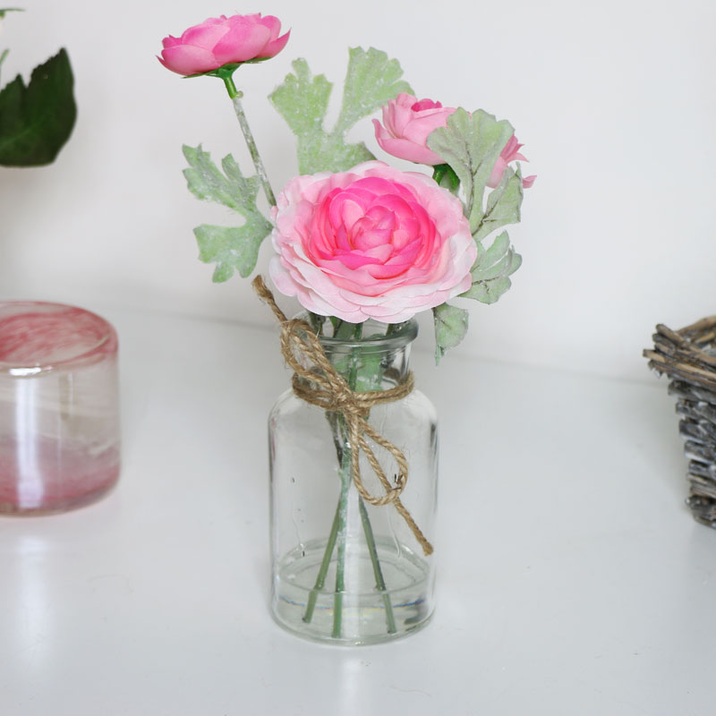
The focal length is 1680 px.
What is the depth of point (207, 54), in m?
0.63
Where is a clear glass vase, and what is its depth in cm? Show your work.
Pixel: (330, 515)
Opposite edges: (344, 643), (368, 321)
Apparent size = √((368 - 344)² + (643 - 321)²) = 323 px
True size ≈ 13.4 cm
Depth = focal length × true size / apparent size = 1680 × 13.4 / 323 = 69.7 cm
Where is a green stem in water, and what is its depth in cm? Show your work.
Pixel: (344, 500)
Opposite edges: (336, 637), (360, 323)
Apparent size = √((360 - 336)² + (637 - 323)²) = 315 px
True size ≈ 12.9 cm
Depth = focal length × true size / apparent size = 1680 × 12.9 / 315 = 68.8 cm
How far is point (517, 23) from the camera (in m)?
0.93
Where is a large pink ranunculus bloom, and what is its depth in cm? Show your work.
Pixel: (370, 243)
Opposite edges: (272, 238), (476, 249)
Apparent size = √((476 - 272)² + (249 - 238)²) = 204 px
True size ≈ 7.6 cm
Depth = focal length × true size / apparent size = 1680 × 7.6 / 204 = 62.6 cm
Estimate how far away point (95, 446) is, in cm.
81.4
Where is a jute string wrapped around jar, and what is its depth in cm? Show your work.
Pixel: (346, 404)
Opposite edges: (258, 276), (430, 552)
Apparent size = √((430 - 258)² + (552 - 276)²) = 325 px
True size ≈ 12.8 cm
Depth = focal length × true size / apparent size = 1680 × 12.8 / 325 = 66.2 cm
